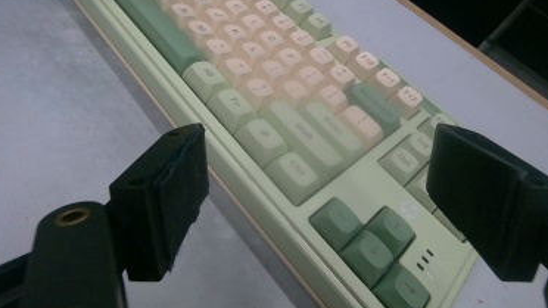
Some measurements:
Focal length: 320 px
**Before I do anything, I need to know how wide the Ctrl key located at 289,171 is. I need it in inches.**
0.9 inches, roughly.

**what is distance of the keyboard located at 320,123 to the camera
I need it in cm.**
I'd estimate 17.2 centimeters.

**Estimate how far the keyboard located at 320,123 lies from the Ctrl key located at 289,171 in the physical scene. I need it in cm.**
Roughly 3.8 centimeters in a straight line.

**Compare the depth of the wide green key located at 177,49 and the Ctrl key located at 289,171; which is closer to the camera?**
The Ctrl key is in front.

